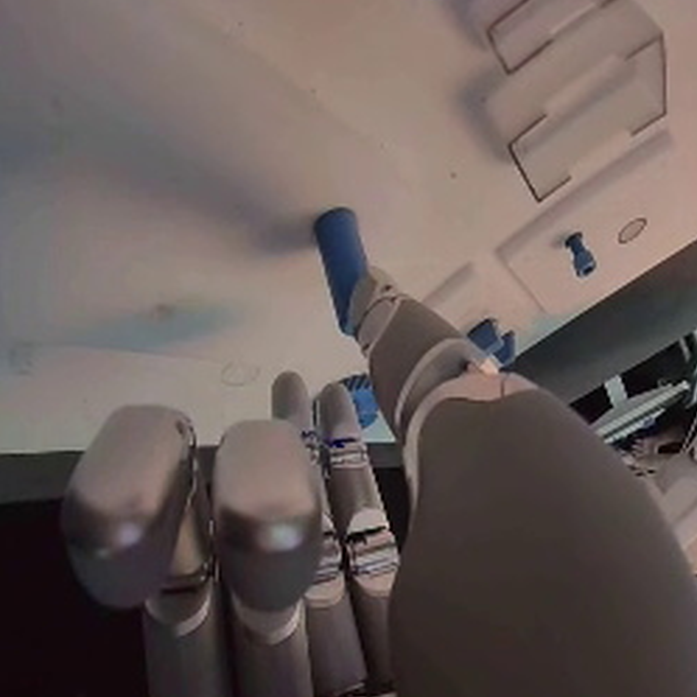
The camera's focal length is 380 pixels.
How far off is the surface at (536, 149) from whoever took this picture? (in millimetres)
around 132 millimetres
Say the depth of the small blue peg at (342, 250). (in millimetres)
around 142 millimetres
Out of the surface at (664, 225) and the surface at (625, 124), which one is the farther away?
the surface at (664, 225)
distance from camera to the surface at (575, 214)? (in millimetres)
around 185 millimetres
